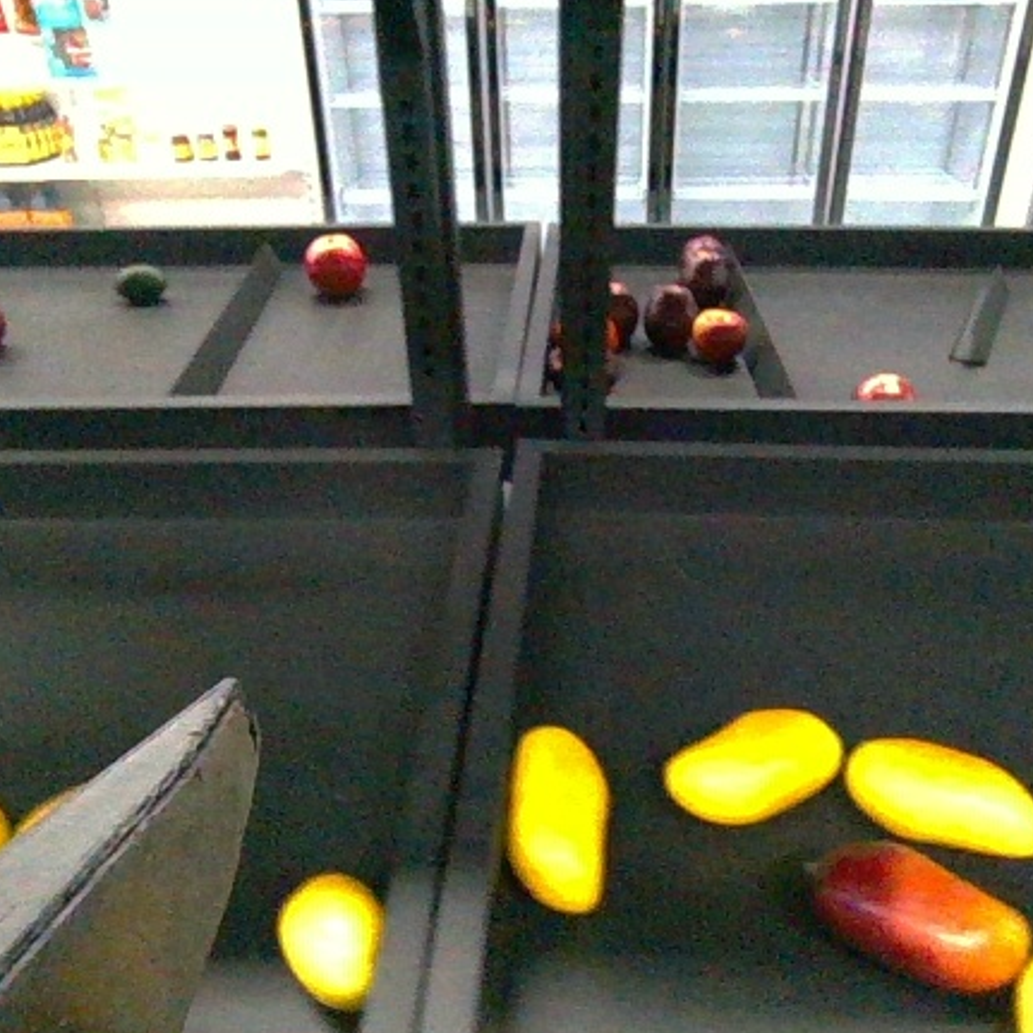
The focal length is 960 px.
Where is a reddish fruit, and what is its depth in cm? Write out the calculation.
Position in the image: (887, 899)
Edges: (889, 965), (946, 868)
Span in the image = √((946 − 889)² + (965 − 868)²) = 113 px
Real span ≈ 6.3 cm
Depth = focal length × real span / span in the image = 960 × 6.3 / 113 = 53.5 cm
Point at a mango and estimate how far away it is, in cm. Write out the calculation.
Position in the image: (765, 760)
Edges: (680, 804), (830, 729)
Span in the image = √((830 − 680)² + (804 − 729)²) = 168 px
Real span ≈ 11.7 cm
Depth = focal length × real span / span in the image = 960 × 11.7 / 168 = 66.9 cm
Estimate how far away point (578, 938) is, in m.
0.560
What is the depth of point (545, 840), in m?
0.563
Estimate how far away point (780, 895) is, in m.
0.581
